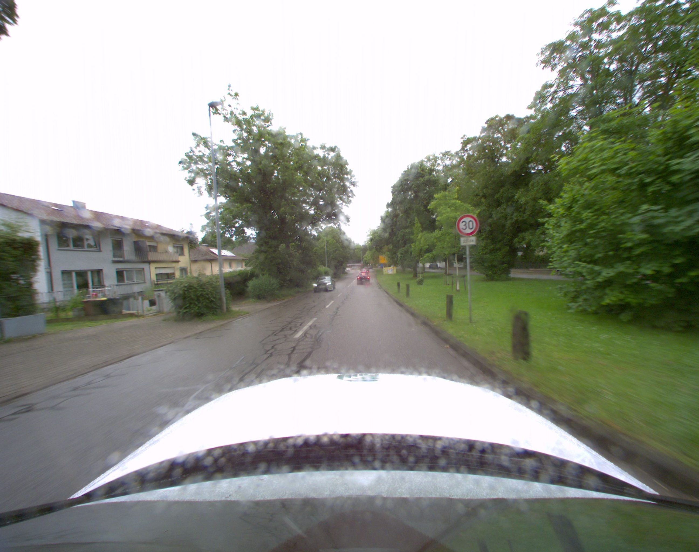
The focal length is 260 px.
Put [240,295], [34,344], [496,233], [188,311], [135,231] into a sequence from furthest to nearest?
[135,231], [496,233], [240,295], [188,311], [34,344]

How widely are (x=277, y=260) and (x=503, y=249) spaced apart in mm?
20178

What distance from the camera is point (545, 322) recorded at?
22.2 ft

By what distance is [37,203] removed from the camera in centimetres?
2140

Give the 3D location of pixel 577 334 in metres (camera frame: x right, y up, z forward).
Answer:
(4.68, -1.24, 5.50)

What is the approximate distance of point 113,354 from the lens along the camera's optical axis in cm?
583

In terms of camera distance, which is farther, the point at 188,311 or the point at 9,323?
the point at 188,311

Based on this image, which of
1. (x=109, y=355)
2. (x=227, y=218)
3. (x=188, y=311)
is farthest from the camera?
(x=227, y=218)

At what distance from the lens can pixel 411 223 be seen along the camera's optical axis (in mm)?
38505

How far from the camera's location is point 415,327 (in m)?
7.27

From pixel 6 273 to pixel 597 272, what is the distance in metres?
15.7

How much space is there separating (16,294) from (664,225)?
1600 cm

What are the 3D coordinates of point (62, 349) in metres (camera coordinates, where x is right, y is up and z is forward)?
(-6.88, -1.74, 6.16)

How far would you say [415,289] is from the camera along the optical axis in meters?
19.0

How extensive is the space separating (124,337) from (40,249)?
380 centimetres

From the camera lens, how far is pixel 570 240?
28.9 ft

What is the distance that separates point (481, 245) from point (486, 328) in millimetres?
21855

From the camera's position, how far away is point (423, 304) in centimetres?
1068

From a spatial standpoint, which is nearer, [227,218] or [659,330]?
[659,330]

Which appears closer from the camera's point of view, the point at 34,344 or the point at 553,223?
the point at 34,344

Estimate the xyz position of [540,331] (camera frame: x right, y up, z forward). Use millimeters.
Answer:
(4111, -1250, 5797)

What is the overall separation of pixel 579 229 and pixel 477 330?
17.2 ft

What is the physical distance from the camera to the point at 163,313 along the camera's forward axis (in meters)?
12.6
